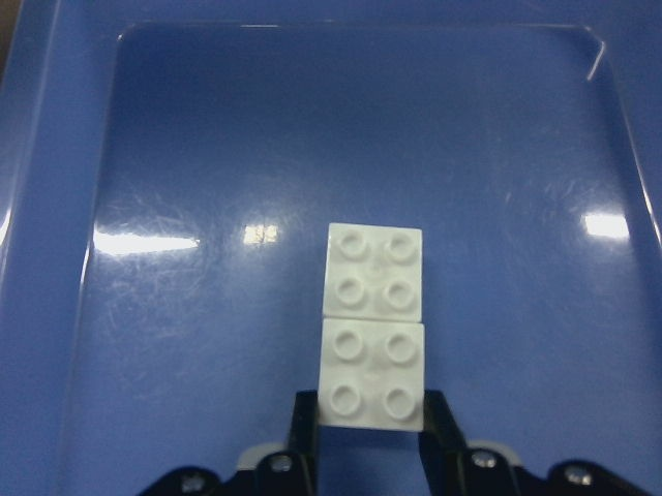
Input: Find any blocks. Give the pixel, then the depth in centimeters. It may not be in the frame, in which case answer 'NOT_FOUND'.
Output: 372,354, 14.5 centimetres
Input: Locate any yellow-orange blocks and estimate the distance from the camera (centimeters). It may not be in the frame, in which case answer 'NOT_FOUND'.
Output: NOT_FOUND
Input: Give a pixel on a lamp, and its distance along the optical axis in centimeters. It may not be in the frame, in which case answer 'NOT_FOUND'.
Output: NOT_FOUND
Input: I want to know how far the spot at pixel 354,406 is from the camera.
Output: The depth is 13.8 centimetres.
